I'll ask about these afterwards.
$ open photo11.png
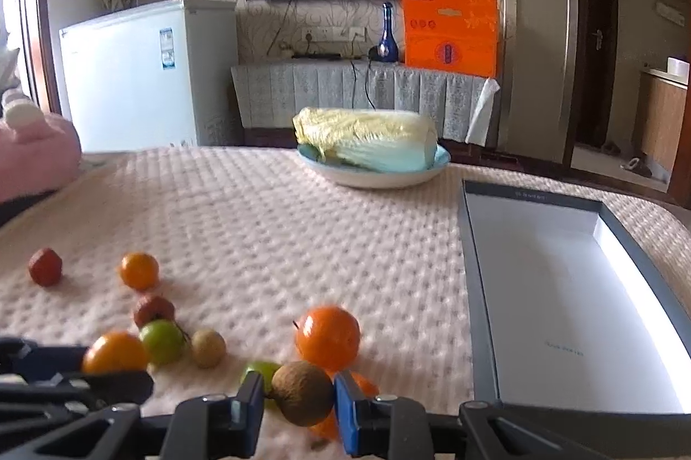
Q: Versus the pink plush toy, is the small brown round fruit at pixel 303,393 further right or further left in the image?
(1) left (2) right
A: (2)
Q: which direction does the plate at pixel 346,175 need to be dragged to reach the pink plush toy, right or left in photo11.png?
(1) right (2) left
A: (2)
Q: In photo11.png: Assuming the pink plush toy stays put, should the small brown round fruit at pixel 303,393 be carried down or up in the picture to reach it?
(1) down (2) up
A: (2)
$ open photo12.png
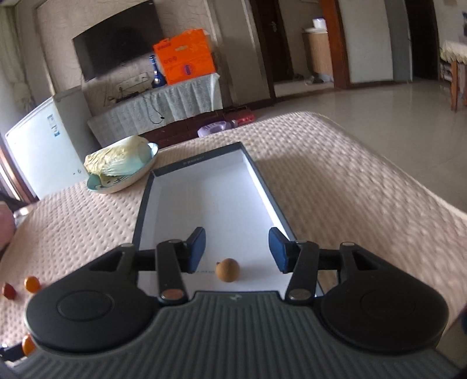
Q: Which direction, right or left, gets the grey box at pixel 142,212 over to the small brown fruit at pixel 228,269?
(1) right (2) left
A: (1)
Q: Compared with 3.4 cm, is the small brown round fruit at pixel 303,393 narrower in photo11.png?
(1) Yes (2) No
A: (1)
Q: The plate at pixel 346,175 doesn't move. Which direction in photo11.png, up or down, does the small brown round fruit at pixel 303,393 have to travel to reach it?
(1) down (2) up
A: (2)
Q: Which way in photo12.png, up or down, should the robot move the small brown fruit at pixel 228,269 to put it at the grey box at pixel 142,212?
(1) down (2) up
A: (2)
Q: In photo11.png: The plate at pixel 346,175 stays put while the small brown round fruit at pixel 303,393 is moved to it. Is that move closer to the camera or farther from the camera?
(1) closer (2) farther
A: (2)
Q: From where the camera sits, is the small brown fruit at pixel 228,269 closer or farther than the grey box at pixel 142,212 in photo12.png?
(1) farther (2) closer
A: (2)
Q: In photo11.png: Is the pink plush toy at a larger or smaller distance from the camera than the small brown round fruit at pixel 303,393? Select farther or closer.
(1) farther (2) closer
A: (1)
